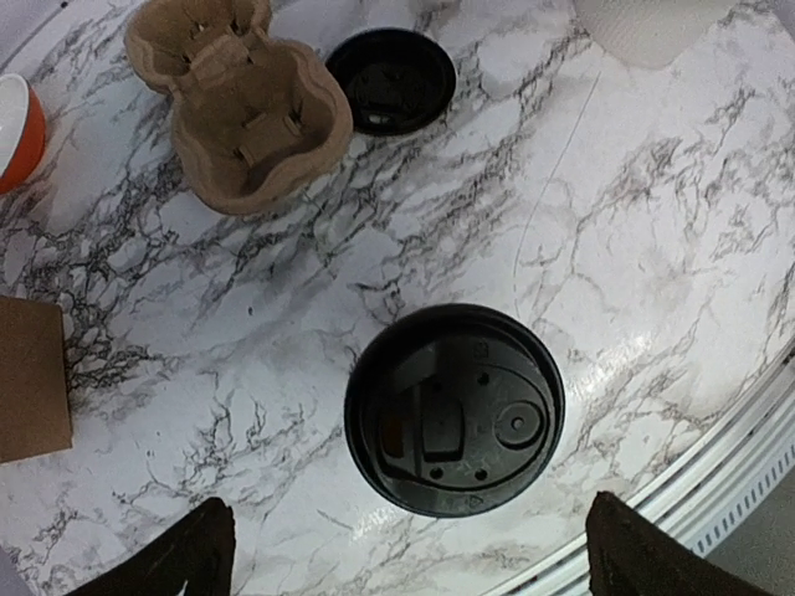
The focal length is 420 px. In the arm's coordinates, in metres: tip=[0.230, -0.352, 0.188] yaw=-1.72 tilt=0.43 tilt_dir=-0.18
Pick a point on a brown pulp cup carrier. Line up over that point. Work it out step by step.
Brown pulp cup carrier: pixel (263, 123)
Going straight down, the gripper lands at: (407, 453)
Error right in the picture ≈ -0.094 m
Error up in the picture ≈ 0.180 m
Picture right, in the arm's axes = (cos(yaw), sin(yaw)) = (cos(-1.72), sin(-1.72)) = (-0.149, -0.989)
Picture up, in the arm's axes = (-sin(yaw), cos(yaw)) = (0.989, -0.149)
Move = error right × picture right + error up × picture up = -0.094 × (-0.149, -0.989) + 0.180 × (0.989, -0.149) = (0.192, 0.066) m
New position = tip + move = (0.230, -0.352) + (0.192, 0.066) = (0.422, -0.286) m
Length of the move = √(0.192² + 0.066²) = 0.203 m
Lined up to begin with (within 0.02 m)? 0.203 ≥ 0.02, so no
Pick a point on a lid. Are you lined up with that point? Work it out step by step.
Lid: pixel (454, 397)
Going straight down, the gripper lands at: (407, 453)
Error right in the picture ≈ 0.017 m
Error up in the picture ≈ 0.020 m
Picture right, in the arm's axes = (cos(yaw), sin(yaw)) = (cos(-1.72), sin(-1.72)) = (-0.149, -0.989)
Picture up, in the arm's axes = (-sin(yaw), cos(yaw)) = (0.989, -0.149)
Move = error right × picture right + error up × picture up = 0.017 × (-0.149, -0.989) + 0.020 × (0.989, -0.149) = (0.017, -0.020) m
New position = tip + move = (0.230, -0.352) + (0.017, -0.020) = (0.247, -0.372) m
Length of the move = √(0.017² + (-0.020)²) = 0.026 m
Lined up (within 0.02 m)? 0.026 ≥ 0.02, so no
